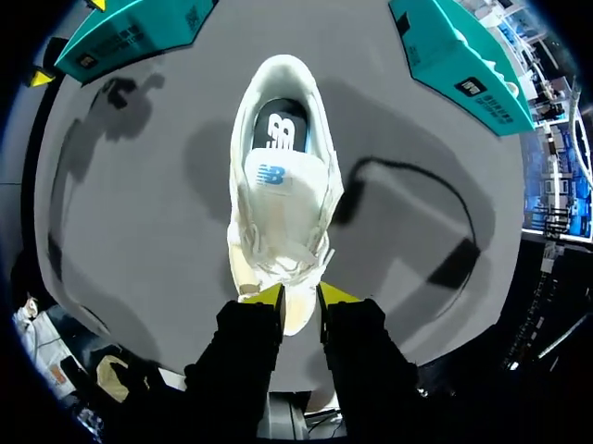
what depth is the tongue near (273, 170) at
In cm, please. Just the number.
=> 14.7
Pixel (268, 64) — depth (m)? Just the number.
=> 0.126
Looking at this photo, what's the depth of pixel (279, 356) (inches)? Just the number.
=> 9.9
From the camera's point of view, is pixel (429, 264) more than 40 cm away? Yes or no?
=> No.
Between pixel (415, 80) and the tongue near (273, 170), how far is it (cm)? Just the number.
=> 33.7
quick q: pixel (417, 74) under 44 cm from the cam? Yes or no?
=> Yes.
